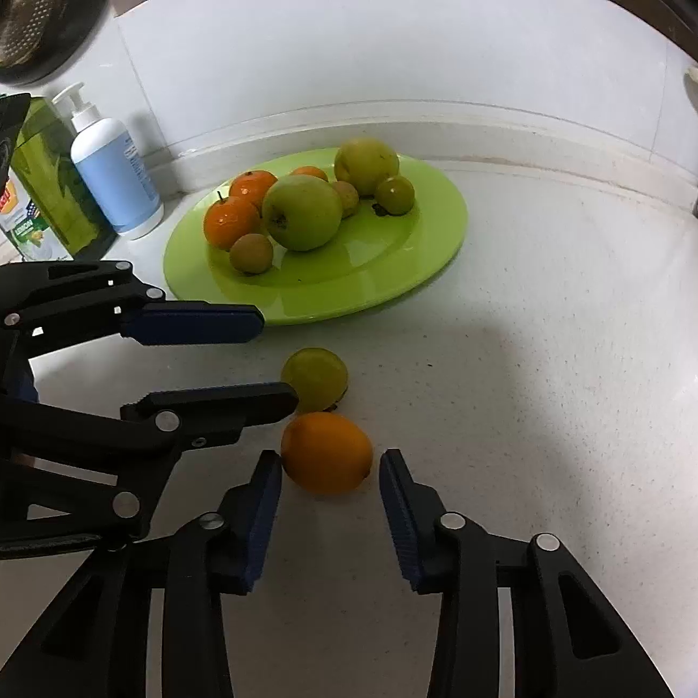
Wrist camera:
<question>Is the width of the orange fruit at (325, 449) above 7.9 cm?</question>
<answer>No</answer>
<question>Work out whether the orange fruit at (325, 449) or the green plate at (376, 257) is the more distant one.</question>
<answer>green plate</answer>
<question>How far is it from the green plate at (376, 257) over to the orange fruit at (325, 449), in centimeters? Number only.</question>
<answer>12.8</answer>
